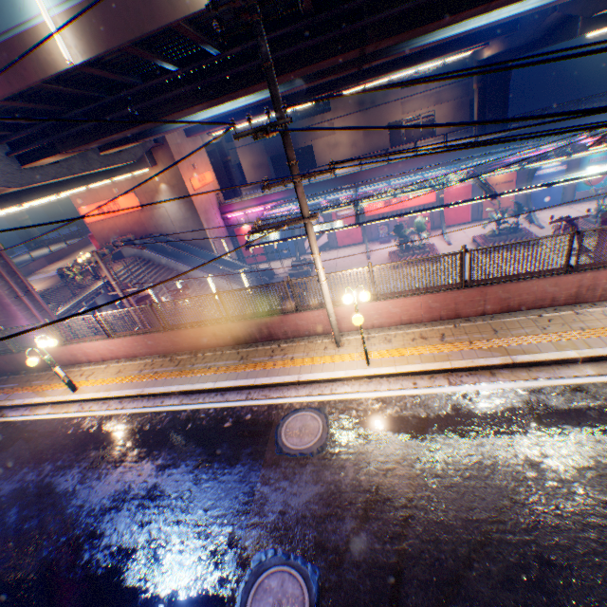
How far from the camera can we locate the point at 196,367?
1058cm

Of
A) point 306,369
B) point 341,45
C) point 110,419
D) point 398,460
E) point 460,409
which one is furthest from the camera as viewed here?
point 341,45

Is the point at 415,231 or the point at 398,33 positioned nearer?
the point at 398,33

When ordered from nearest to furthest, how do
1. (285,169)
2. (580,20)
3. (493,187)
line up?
(580,20) → (493,187) → (285,169)

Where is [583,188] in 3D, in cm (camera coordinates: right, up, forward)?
(2462, 1012, 2666)

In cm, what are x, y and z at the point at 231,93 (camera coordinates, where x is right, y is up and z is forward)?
(-280, 821, 1187)

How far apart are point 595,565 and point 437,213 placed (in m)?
29.6

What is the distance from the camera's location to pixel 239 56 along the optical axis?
36.8 ft

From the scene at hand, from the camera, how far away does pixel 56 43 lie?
349 inches

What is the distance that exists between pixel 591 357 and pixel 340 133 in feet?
152

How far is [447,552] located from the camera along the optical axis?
16.0 ft

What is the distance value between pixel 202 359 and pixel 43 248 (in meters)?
55.8

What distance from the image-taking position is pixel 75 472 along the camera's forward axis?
8.24 metres

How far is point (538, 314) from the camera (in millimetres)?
8523

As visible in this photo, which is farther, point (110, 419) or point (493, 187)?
point (493, 187)

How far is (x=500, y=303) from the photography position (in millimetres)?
8742

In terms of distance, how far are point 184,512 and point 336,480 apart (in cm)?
336

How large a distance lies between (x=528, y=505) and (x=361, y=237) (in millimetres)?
28670

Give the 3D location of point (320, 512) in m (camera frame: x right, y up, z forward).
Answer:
(0.32, -4.03, 5.85)

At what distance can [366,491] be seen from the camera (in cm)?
595

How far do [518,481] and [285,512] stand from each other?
4.37m

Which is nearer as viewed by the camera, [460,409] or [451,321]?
[460,409]

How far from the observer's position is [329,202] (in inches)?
1198
